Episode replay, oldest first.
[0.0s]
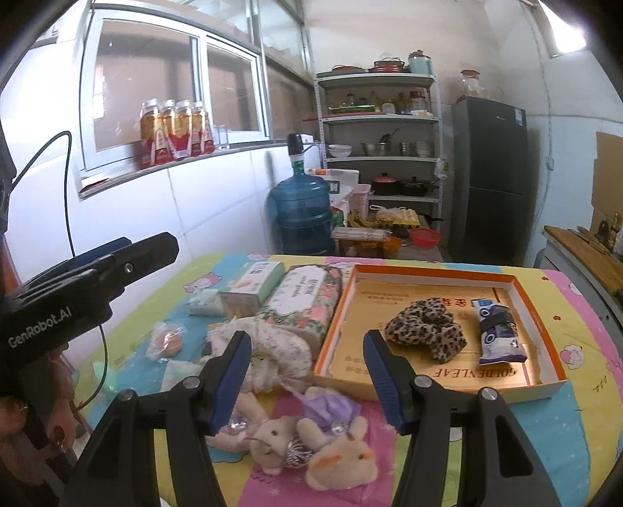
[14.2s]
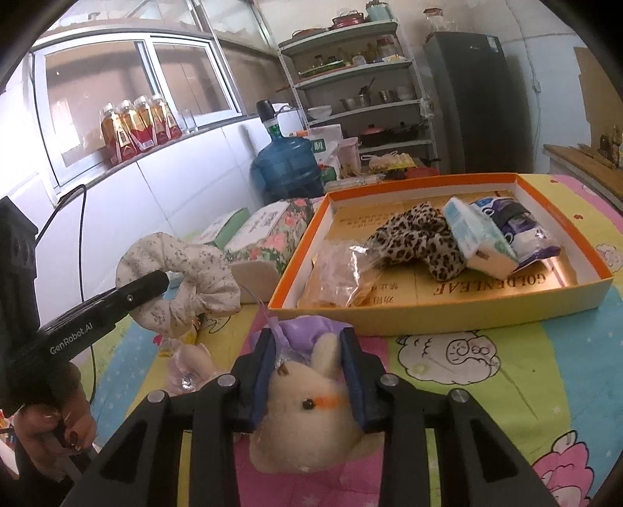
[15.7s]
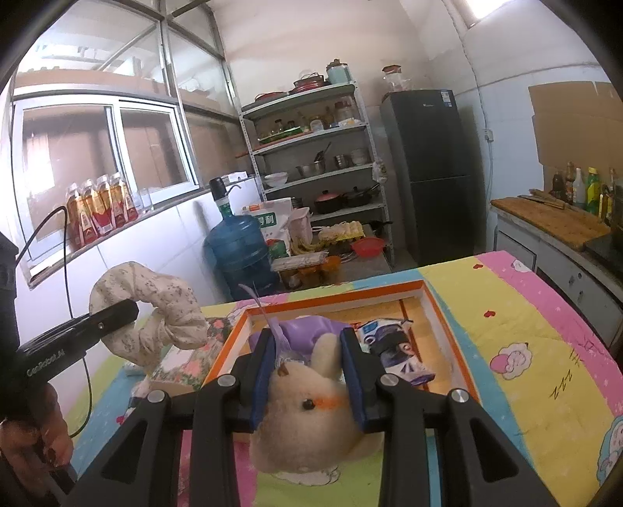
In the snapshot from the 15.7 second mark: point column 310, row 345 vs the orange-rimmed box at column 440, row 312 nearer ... point column 310, row 345
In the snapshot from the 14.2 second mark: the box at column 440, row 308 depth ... 0.131 m
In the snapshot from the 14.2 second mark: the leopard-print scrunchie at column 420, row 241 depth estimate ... 0.184 m
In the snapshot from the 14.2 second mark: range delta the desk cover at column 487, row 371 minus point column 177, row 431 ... 0.051 m
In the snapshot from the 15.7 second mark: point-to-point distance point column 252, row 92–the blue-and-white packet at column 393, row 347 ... 2.498 m
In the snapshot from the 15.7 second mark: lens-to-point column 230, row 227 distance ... 1.010 m
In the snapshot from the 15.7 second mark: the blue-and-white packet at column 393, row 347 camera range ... 0.235 m
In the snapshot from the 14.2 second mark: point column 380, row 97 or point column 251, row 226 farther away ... point column 380, row 97
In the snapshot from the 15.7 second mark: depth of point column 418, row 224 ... 1.730 m
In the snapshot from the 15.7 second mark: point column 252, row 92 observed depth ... 1.792 m
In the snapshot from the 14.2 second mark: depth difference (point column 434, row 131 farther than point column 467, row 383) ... 1.363 m
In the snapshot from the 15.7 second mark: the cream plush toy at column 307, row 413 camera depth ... 0.083 m
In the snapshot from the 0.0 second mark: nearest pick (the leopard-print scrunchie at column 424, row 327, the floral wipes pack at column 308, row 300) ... the leopard-print scrunchie
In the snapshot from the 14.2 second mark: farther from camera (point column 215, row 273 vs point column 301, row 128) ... point column 301, row 128
